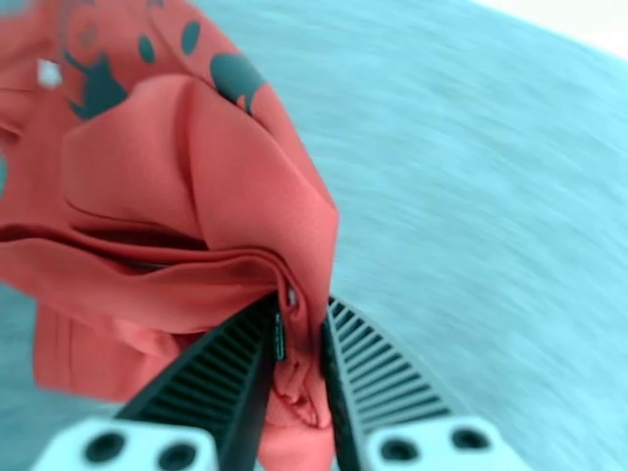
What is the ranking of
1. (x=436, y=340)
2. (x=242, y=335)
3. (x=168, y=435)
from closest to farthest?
(x=168, y=435) → (x=242, y=335) → (x=436, y=340)

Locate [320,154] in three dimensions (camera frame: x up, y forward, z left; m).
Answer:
(0.043, 0.249, -0.008)

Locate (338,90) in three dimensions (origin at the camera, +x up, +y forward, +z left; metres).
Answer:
(0.080, 0.254, -0.018)

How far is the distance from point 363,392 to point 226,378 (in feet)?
0.10

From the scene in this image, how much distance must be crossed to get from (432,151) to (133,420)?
0.22 m

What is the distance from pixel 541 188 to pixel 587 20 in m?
0.11

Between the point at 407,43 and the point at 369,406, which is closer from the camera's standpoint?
the point at 369,406

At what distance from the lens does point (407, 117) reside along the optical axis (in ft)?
0.84

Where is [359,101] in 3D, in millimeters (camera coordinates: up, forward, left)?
(74, 254, -30)

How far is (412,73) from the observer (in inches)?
10.17

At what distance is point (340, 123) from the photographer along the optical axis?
9.90 inches

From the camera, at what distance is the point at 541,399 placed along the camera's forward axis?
24.7cm

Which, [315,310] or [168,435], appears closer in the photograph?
[168,435]

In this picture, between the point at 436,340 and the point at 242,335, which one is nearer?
the point at 242,335

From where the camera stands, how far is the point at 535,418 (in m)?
0.25

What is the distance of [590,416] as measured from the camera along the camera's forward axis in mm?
255

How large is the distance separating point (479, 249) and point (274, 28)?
0.17m

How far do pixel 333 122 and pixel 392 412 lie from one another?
193mm

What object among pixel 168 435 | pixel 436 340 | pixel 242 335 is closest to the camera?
pixel 168 435

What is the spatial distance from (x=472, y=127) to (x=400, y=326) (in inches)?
4.78

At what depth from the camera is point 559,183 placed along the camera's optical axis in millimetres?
261

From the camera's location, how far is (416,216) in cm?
25.1

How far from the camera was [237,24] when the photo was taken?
0.25m
